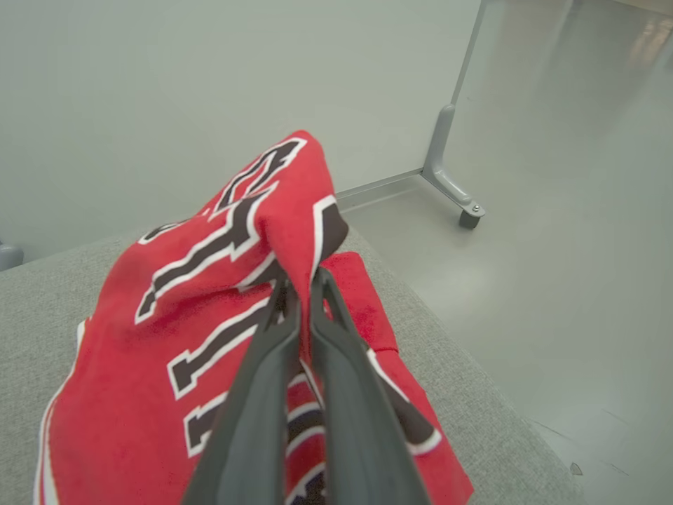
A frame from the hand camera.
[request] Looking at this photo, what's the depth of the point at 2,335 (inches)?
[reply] 7.5 in
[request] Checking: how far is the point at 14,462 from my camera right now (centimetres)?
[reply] 14.9 cm
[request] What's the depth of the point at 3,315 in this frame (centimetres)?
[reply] 20.0 cm
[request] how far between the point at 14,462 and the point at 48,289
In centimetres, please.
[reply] 11.7 cm
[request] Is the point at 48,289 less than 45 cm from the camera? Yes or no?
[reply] yes
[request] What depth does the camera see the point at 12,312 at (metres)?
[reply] 0.202 m
